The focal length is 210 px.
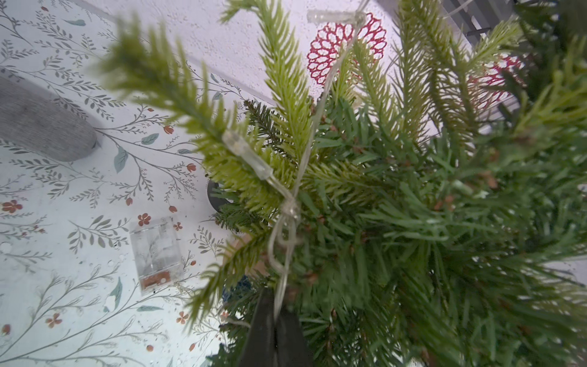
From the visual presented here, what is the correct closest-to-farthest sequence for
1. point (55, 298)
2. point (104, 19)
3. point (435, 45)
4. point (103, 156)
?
1. point (435, 45)
2. point (55, 298)
3. point (103, 156)
4. point (104, 19)

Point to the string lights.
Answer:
[288,207]

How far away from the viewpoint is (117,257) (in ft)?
0.853

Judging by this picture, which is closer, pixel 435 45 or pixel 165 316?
pixel 435 45

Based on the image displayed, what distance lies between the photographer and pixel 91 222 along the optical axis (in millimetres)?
259

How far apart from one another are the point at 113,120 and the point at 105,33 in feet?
0.564

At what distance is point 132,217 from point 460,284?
0.343m

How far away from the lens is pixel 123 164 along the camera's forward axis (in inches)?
11.87

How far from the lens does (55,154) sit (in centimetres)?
24.5

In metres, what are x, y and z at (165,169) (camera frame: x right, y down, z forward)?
(-0.182, -0.019, 0.330)

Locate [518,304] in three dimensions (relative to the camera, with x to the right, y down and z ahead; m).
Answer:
(0.097, 0.047, 0.083)

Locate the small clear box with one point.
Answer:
[156,253]

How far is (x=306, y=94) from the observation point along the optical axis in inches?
3.71

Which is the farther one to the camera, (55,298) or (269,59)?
(55,298)

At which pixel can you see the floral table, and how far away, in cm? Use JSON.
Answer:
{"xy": [64, 191], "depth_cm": 25.6}

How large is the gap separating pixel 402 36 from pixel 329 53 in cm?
38.1

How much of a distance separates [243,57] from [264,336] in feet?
1.694

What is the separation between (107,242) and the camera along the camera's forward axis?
0.260 metres

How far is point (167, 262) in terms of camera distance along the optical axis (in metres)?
0.277

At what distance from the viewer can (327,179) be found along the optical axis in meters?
0.091
